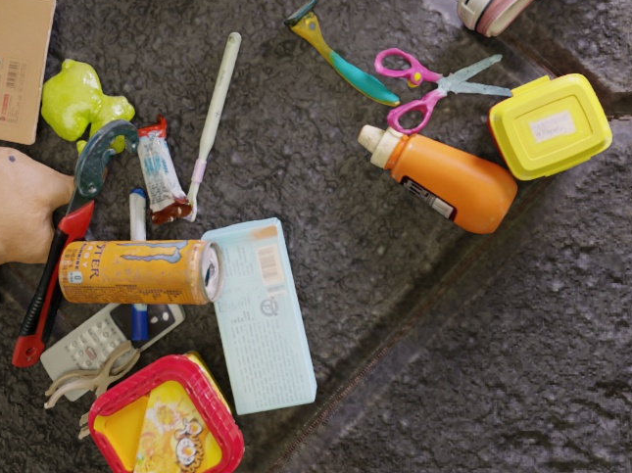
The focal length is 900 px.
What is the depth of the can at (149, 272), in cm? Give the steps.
Edge pixels: (58, 272), (221, 272)
Real size across the line of sight ≈ 15.0 cm
Apparent size = 221 - 58 = 163 px
Distance from the camera = focal length * real size / apparent size = 900 * 15.0 / 163 = 82.8 cm
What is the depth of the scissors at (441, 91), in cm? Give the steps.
Edge pixels: (374, 59), (501, 58)
Real size across the line of sight ≈ 11.8 cm
Apparent size = sqrt((501 - 374)^2 + (59 - 58)^2) = 127 px
Distance from the camera = focal length * real size / apparent size = 900 * 11.8 / 127 = 83.6 cm
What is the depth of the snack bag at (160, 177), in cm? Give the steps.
Edge pixels: (146, 126), (173, 219)
Real size across the line of sight ≈ 9.5 cm
Apparent size = sqrt((173 - 146)^2 + (219 - 126)^2) = 97 px
Distance from the camera = focal length * real size / apparent size = 900 * 9.5 / 97 = 88.1 cm
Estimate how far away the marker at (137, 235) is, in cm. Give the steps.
Edge pixels: (137, 187), (140, 344)
Real size across the line of sight ≈ 15.2 cm
Apparent size = sqrt((140 - 137)^2 + (344 - 187)^2) = 157 px
Distance from the camera = focal length * real size / apparent size = 900 * 15.2 / 157 = 87.1 cm
